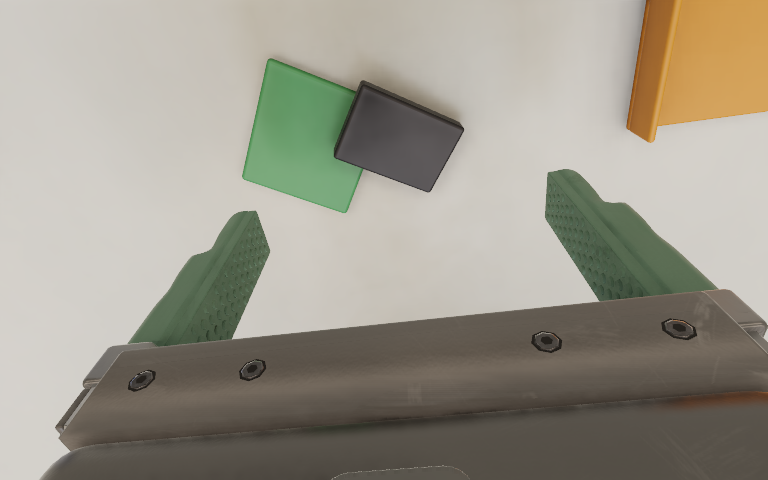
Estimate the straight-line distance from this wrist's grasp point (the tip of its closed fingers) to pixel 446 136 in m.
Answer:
0.048

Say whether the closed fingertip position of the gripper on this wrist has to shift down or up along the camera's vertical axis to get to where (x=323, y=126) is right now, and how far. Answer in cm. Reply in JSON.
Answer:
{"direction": "up", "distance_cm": 4.2}

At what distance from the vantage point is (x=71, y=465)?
0.061 m

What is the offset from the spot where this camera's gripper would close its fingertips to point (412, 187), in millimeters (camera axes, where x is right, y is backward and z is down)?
(8, -48, -16)

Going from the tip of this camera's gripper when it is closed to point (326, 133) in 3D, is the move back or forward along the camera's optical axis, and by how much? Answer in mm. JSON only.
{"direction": "forward", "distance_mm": 30}

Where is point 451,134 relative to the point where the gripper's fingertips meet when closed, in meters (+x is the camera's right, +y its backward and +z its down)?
(0.024, -0.023, -0.037)

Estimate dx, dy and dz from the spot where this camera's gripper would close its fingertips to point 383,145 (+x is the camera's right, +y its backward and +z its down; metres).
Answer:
(-0.007, -0.022, -0.032)

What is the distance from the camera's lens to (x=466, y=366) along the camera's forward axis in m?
0.067

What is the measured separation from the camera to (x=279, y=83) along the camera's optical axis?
18.2 centimetres

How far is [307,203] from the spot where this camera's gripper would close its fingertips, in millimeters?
71

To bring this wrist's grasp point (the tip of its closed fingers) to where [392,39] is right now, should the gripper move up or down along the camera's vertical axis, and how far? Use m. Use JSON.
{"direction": "up", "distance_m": 0.074}

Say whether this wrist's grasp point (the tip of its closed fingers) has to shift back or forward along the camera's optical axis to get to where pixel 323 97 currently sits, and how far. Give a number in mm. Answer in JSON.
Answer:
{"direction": "forward", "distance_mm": 21}

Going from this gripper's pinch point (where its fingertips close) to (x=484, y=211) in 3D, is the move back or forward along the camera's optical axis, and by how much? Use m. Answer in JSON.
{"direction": "forward", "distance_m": 0.055}

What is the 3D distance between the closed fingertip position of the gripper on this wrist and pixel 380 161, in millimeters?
38

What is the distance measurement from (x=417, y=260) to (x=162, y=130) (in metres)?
0.144

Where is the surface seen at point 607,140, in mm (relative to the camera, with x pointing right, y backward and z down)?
(106, -197, -47)

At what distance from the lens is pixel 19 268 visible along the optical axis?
0.241 meters

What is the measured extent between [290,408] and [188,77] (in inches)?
6.71

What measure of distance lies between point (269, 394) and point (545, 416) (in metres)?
0.042

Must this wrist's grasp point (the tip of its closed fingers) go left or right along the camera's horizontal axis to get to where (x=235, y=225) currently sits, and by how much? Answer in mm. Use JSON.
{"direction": "left", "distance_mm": 61}
